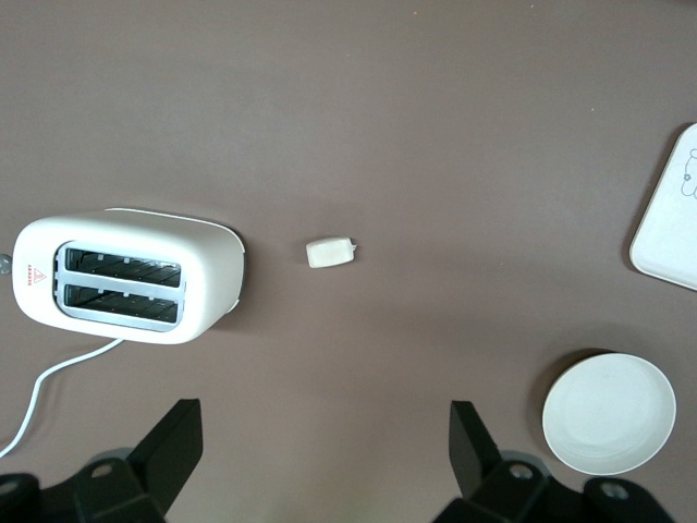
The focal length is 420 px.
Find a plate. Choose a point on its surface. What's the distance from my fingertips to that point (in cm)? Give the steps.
Where the fingertips would meet: pixel (325, 425), depth ≈ 16.4 cm
Plate: pixel (608, 416), depth ≈ 65.5 cm
Ahead = object depth − fingertip depth = 65.5 − 16.4 = 49.1 cm
Right of the fingertips ≈ 41.1 cm
Down from the fingertips ≈ 17.3 cm
Distance = √(ahead² + right² + down²) = √(49.1² + 41.1² + 17.3²) = 66.3 cm
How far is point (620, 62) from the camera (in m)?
0.571
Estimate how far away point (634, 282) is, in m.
0.622
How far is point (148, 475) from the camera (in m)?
0.114
